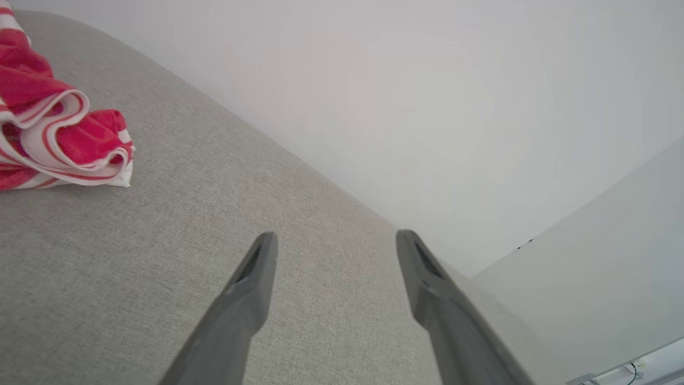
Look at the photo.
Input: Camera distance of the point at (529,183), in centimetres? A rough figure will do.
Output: 69 centimetres
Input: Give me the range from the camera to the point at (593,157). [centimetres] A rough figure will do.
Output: 65 centimetres
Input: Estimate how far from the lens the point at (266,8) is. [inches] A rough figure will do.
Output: 19 inches
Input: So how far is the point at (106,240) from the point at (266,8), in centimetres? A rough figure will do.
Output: 45 centimetres
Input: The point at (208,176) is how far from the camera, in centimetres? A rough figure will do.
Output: 29 centimetres
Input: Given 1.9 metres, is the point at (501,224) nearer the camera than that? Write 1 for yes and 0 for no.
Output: 1
